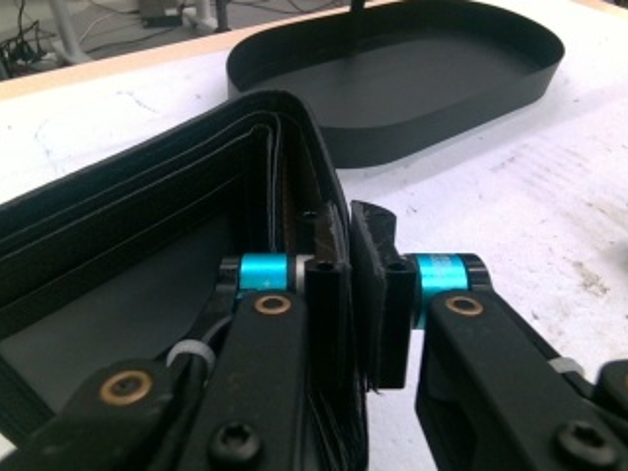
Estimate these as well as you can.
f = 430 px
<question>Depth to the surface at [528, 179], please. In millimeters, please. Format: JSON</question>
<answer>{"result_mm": 275}</answer>
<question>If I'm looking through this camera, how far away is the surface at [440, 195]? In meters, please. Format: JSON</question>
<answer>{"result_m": 0.259}</answer>
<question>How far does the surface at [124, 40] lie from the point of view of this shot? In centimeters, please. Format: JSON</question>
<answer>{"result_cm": 179.1}</answer>
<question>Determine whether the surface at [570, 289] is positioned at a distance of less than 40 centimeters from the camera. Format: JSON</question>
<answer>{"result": true}</answer>
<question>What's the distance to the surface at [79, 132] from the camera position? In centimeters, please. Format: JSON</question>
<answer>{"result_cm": 27.8}</answer>
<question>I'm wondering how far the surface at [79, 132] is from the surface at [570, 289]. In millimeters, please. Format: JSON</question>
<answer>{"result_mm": 306}</answer>
